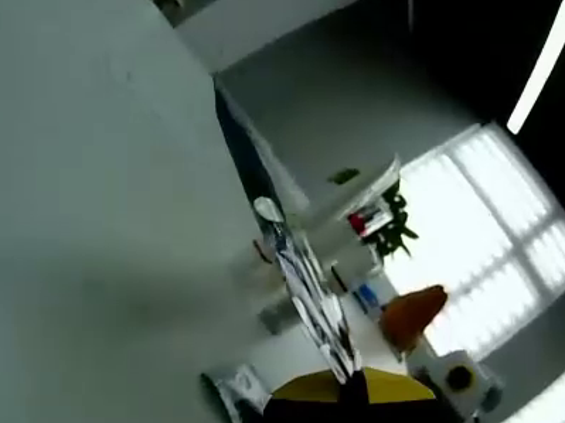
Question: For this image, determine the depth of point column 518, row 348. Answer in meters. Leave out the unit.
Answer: 1.63

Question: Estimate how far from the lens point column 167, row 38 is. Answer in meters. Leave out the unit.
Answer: 0.71

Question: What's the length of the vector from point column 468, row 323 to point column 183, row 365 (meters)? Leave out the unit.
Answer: 2.37

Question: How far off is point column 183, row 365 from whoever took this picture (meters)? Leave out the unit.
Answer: 0.18

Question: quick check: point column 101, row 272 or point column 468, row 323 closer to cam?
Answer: point column 101, row 272

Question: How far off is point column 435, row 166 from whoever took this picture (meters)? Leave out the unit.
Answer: 2.35

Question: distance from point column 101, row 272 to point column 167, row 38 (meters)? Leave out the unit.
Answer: 0.79

